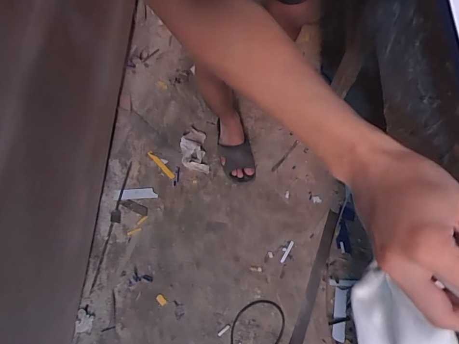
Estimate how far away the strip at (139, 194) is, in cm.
113.4
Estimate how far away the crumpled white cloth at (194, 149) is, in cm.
117.0
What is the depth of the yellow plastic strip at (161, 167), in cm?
116.9
